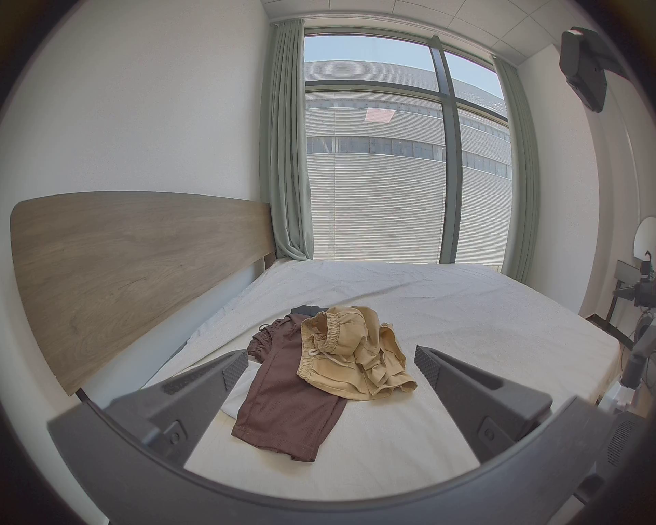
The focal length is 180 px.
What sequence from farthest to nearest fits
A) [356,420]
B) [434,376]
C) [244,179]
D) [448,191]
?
[448,191]
[244,179]
[356,420]
[434,376]

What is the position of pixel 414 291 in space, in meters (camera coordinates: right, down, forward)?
(0.471, 0.155, 0.882)

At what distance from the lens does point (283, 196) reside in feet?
4.274

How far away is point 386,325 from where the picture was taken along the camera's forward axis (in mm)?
559

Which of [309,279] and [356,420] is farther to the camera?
[309,279]

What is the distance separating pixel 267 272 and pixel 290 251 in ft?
1.055

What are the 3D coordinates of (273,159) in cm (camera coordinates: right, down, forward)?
(-40.7, -79.8, 122.8)

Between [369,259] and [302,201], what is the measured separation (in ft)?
2.622

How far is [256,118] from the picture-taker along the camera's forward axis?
1.127 metres

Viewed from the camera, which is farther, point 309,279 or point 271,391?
point 309,279

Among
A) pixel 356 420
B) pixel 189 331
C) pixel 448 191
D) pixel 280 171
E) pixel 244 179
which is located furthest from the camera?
pixel 448 191

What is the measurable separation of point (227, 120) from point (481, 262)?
2447 mm

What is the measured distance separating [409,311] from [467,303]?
13.71 inches

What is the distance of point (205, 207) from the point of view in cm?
64.5

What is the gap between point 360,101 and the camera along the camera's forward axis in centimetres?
127.2

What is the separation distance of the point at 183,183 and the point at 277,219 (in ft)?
2.667

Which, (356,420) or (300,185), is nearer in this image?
(356,420)

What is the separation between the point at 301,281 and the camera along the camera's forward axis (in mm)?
1020

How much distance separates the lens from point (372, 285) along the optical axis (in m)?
0.977

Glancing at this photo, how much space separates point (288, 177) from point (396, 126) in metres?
1.111

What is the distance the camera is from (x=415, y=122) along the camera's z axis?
1.297 meters

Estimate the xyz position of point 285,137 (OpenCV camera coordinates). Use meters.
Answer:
(-0.322, -0.982, 1.191)

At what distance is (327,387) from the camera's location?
34.1cm
